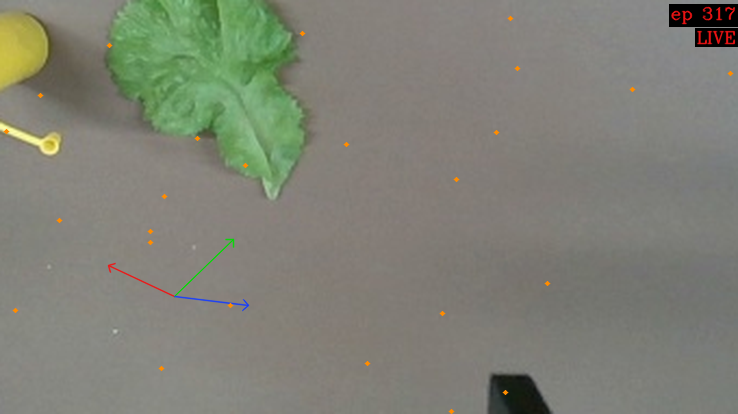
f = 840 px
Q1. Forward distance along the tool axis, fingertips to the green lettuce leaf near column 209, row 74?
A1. Approx. 40 cm.

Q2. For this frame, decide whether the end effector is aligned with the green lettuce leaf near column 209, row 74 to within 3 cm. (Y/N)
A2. N.

